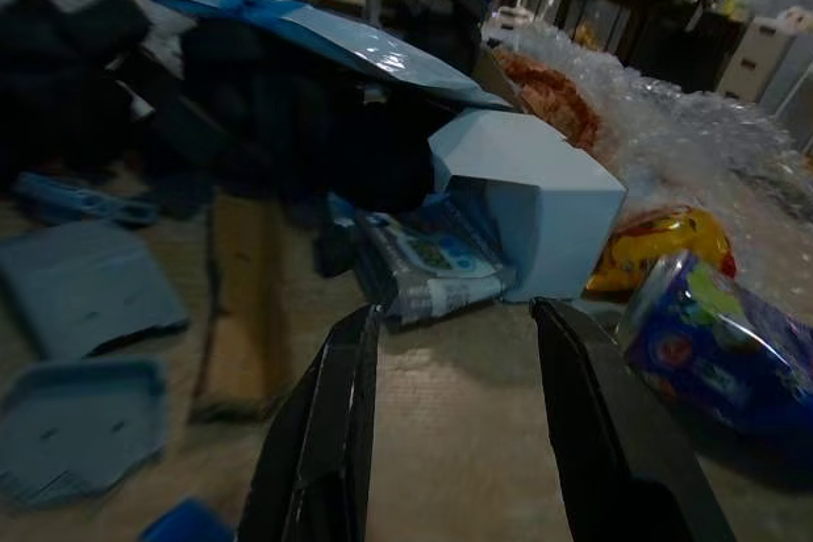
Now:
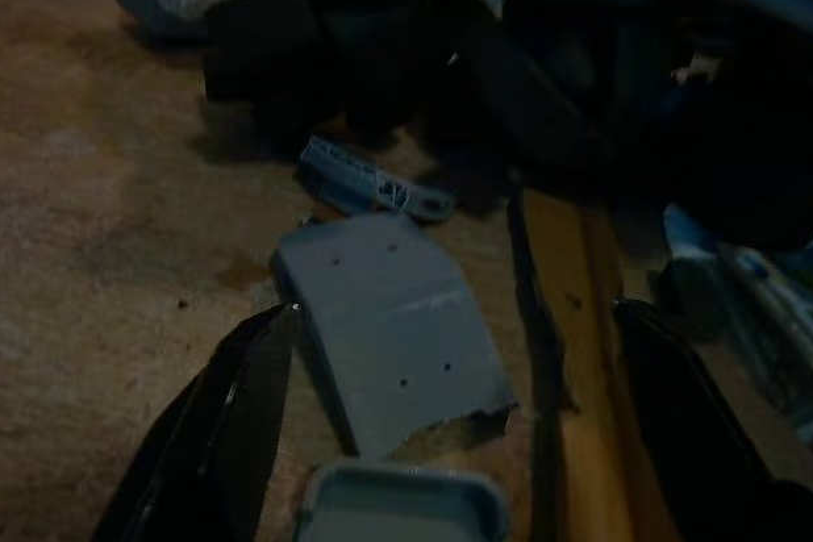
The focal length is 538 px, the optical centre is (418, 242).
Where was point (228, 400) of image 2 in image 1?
on the gripper
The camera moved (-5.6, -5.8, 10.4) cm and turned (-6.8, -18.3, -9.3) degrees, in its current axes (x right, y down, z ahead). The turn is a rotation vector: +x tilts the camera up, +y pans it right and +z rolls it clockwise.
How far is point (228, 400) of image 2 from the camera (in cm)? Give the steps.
Match in image 1: it moves with the camera, so can't triangulate
Depth by eye ≈ 7.4 cm
